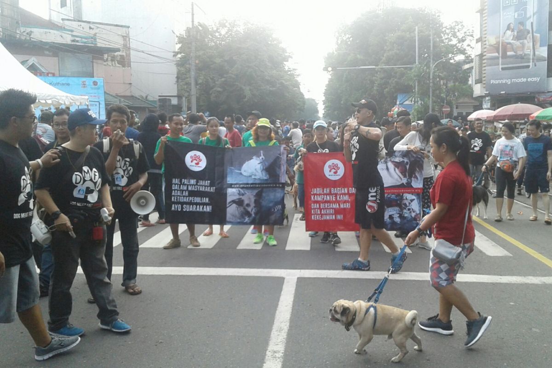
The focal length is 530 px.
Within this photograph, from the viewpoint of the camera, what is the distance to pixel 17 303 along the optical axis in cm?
373

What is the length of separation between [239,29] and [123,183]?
39769mm

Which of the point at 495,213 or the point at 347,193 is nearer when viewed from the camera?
the point at 347,193

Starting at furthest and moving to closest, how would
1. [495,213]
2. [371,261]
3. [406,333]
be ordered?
[495,213]
[371,261]
[406,333]

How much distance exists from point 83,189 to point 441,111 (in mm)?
38562

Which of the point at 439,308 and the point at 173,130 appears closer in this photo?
the point at 439,308

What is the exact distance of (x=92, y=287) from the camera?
4.55 metres

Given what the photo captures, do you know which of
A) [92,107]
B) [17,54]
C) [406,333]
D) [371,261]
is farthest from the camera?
[17,54]

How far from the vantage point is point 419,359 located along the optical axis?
13.4 feet

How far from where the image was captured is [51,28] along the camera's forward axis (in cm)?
4025

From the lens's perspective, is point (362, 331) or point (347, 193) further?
point (347, 193)

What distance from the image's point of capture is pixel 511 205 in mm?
10578

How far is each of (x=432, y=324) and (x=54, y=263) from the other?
3241mm

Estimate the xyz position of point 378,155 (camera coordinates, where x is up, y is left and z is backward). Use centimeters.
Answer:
(34, -123, -642)

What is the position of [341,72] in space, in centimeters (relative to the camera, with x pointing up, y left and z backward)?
(1214, -711, -5831)

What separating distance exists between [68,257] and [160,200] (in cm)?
600

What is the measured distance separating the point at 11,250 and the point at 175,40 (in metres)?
53.9

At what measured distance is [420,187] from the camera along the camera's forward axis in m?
8.20

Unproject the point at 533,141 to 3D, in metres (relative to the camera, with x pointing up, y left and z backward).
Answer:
(0.84, -5.08, -10.54)

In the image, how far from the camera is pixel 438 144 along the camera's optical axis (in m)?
4.35

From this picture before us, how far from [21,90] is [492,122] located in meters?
29.1

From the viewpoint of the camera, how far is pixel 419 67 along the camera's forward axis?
3684 centimetres

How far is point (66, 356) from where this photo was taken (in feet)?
13.8
